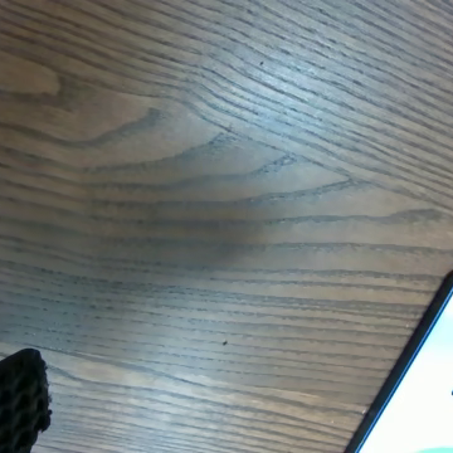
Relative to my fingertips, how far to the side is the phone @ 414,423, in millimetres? 101 mm to the right
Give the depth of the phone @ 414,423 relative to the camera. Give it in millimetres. 241 mm
